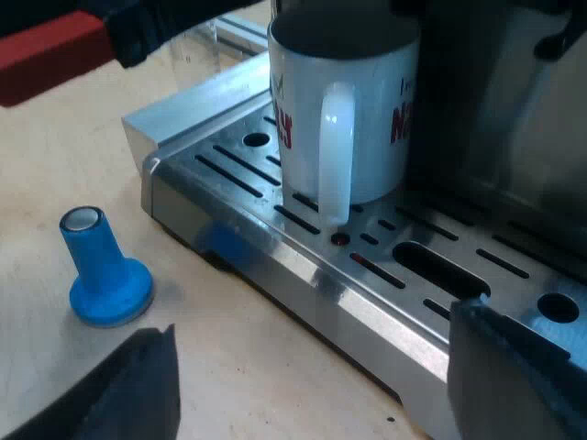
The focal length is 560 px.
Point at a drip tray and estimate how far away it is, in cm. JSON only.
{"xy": [376, 283], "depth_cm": 29.2}
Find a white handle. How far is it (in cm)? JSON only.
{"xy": [337, 123], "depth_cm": 26.1}
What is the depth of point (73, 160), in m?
0.477
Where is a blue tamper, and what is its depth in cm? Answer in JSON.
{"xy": [111, 293], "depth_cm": 34.3}
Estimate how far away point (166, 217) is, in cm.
38.2
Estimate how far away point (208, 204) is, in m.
0.347
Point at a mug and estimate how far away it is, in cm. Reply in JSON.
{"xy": [343, 61], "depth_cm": 27.0}
